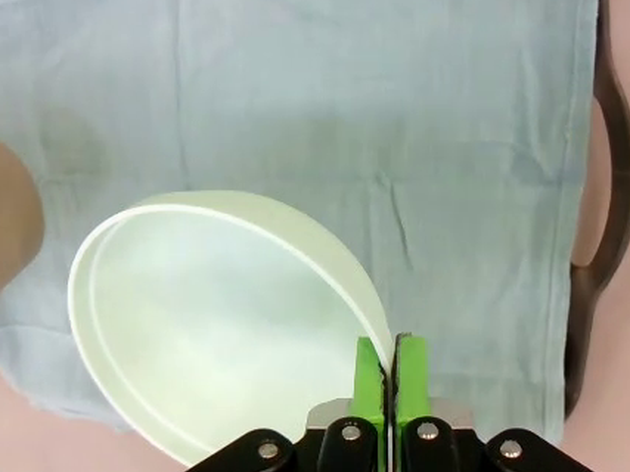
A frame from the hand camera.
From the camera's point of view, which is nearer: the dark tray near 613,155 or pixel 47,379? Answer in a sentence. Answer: Comparing the dark tray near 613,155 and pixel 47,379, the smaller distance from the camera belongs to the dark tray near 613,155.
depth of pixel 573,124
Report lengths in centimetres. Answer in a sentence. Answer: The range from the camera to pixel 573,124 is 21.7 cm.
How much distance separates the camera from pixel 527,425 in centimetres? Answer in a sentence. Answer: The distance from the camera to pixel 527,425 is 26.5 cm.
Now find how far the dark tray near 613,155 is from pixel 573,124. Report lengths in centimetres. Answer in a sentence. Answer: The 3D distance between pixel 573,124 and the dark tray near 613,155 comes to 2.4 cm.
